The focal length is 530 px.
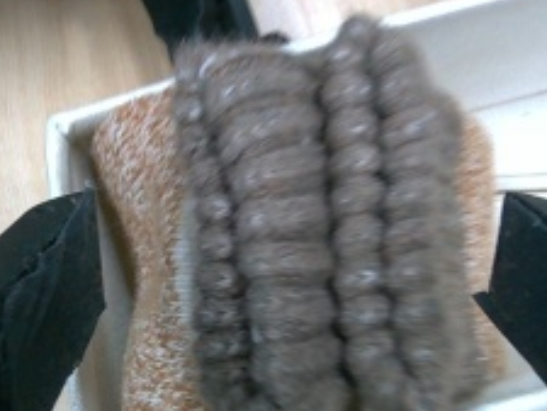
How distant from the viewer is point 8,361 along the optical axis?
0.209 ft

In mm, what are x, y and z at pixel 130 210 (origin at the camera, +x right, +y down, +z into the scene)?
(-39, 1, 143)

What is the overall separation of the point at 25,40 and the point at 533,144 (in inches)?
9.50

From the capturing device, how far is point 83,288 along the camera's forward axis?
88 millimetres

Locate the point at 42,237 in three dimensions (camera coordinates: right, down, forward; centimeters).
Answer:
(-3.4, 0.5, 7.7)

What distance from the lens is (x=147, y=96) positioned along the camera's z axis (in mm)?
139

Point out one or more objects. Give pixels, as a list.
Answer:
- grey-brown knitted sock [309,234]

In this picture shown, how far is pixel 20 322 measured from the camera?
66mm

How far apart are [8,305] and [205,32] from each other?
15.3 centimetres

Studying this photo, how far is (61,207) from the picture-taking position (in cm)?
8.7

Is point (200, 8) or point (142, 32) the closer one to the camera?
point (200, 8)

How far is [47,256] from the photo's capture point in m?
0.07

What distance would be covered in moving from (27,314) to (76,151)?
0.271 feet

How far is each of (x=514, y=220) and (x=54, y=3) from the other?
243mm

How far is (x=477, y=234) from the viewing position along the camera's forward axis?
17.6 centimetres

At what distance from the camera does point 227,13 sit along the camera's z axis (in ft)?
0.65
